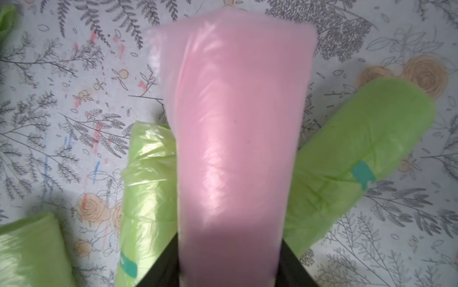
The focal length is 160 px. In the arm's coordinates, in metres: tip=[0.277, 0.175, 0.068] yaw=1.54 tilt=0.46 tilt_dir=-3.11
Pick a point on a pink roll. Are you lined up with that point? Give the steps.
Pink roll: at (236, 124)
Spot straight below the gripper: (229, 200)
Offset right in the picture ≈ 0.003 m
Offset up in the picture ≈ 0.057 m
Picture right, in the arm's axes = (cos(yaw), sin(yaw)) = (cos(1.54), sin(1.54)) = (0.031, 1.000)
Picture up, in the arm's axes = (-sin(yaw), cos(yaw)) = (-1.000, 0.031)
Move = offset right × picture right + offset up × picture up = 0.003 × (0.031, 1.000) + 0.057 × (-1.000, 0.031) = (-0.057, 0.005) m
New position = tip + move = (0.277, 0.175) + (-0.057, 0.005) = (0.220, 0.180) m
Length of the move = √((-0.057)² + 0.005²) = 0.057 m
Lined up (within 0.02 m)? 0.057 ≥ 0.02, so no
